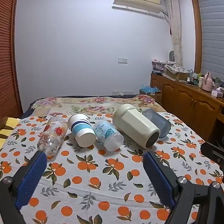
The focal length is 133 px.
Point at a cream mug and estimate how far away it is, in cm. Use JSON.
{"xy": [136, 127], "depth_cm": 34.2}
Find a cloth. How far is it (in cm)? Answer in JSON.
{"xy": [96, 188], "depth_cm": 23.7}
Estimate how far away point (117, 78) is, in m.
2.271
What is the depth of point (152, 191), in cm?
22.3
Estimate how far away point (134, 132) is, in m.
0.345
